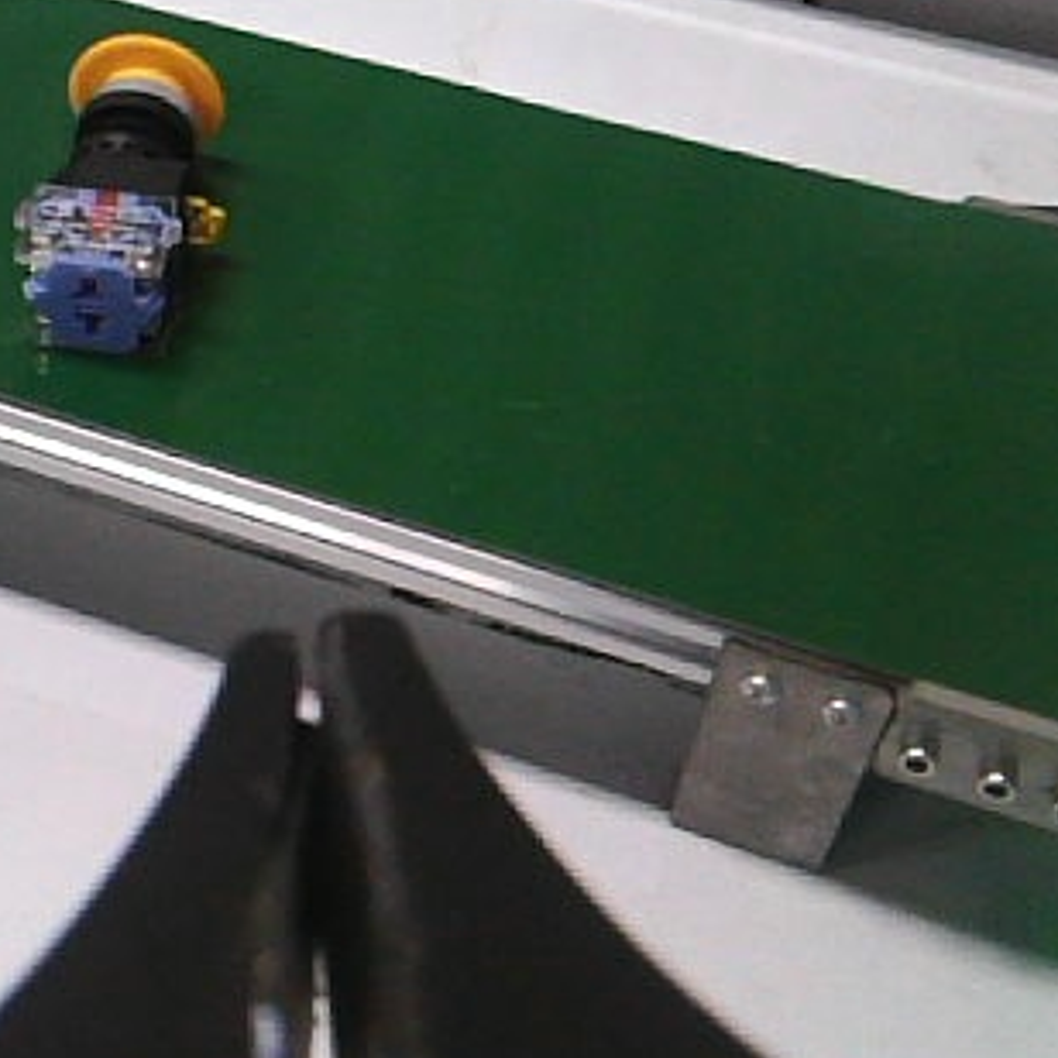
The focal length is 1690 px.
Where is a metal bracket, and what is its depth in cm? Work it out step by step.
Position in the image: (774, 771)
Edges: (703, 729), (859, 781)
Size in the image = √((859 - 703)² + (781 - 729)²) = 164 px
True size ≈ 3.2 cm
Distance = focal length × true size / size in the image = 1690 × 3.2 / 164 = 33.0 cm
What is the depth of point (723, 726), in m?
0.35
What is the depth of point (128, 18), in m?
0.47
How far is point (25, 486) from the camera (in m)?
0.38
